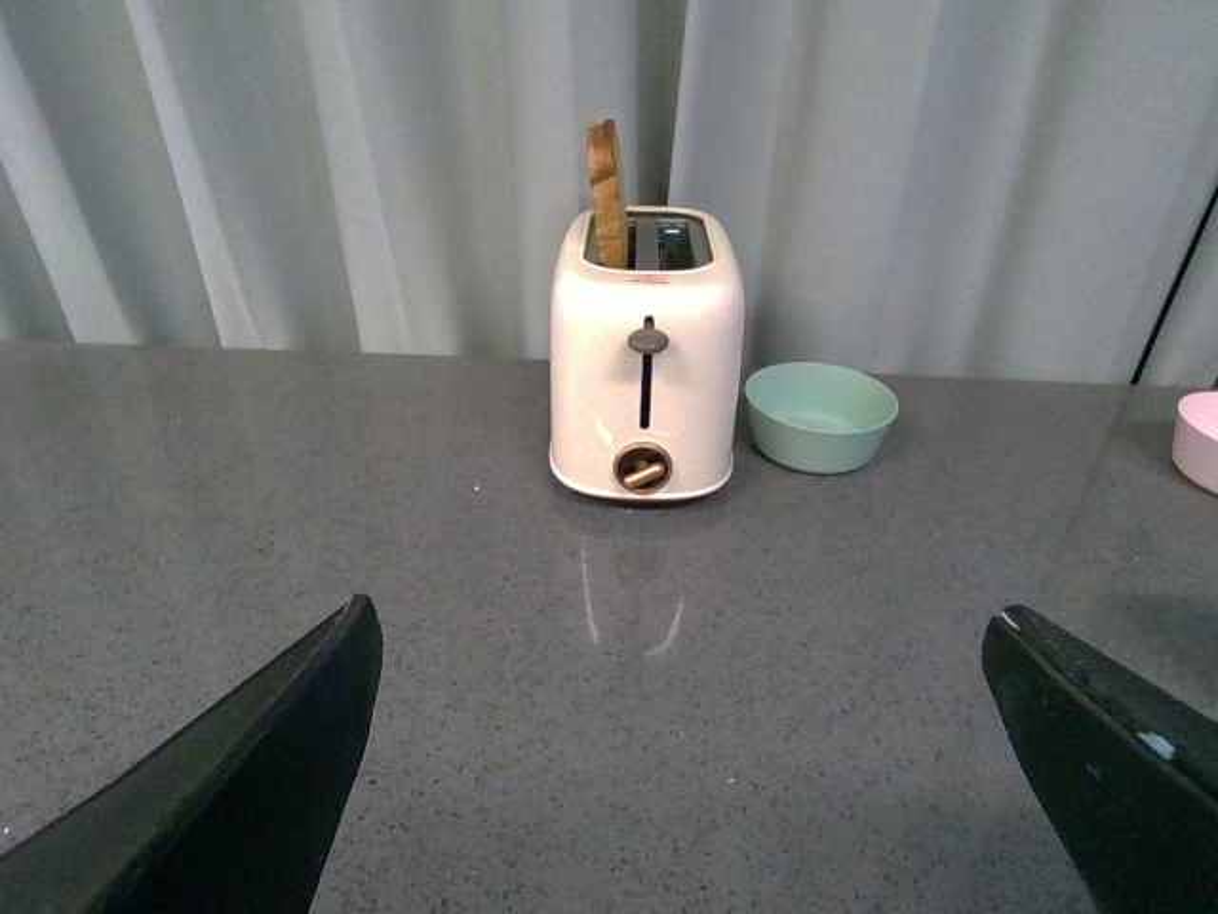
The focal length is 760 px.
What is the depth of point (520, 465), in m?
0.596
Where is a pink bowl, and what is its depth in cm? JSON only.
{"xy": [1194, 448], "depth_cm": 58.6}
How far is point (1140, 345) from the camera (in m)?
0.728
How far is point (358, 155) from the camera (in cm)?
64.8
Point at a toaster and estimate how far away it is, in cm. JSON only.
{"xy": [644, 334], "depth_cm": 44.5}
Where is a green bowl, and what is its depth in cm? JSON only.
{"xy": [813, 404], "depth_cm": 66.9}
